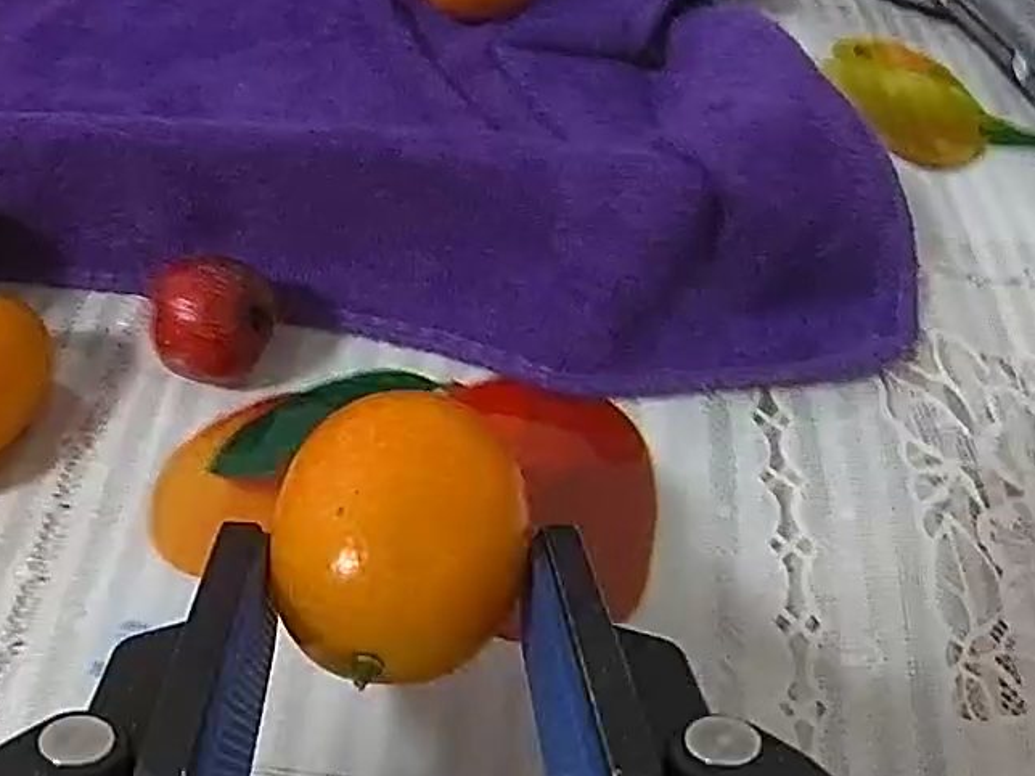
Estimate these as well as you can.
If a cursor moved straight across the picture from right to left, would it pass the small orange fruit at x=399, y=526 before the red fruit at x=212, y=307?
yes

Picture this frame reflected across its vertical center line. On which side of the small orange fruit at x=399, y=526, left or right, does the red fruit at x=212, y=307 land?
right

In the picture, is moving to the purple towel at x=177, y=39 from the centre a move away from or towards the right edge?
away from

If the camera turned away from the purple towel at x=177, y=39 by mistake, from which edge of the view would the purple towel at x=177, y=39 leave, right or left?
left

When handing tools across in bottom-to-top image order, which of the red fruit at x=212, y=307 or the small orange fruit at x=399, y=526 passes over last?
the red fruit

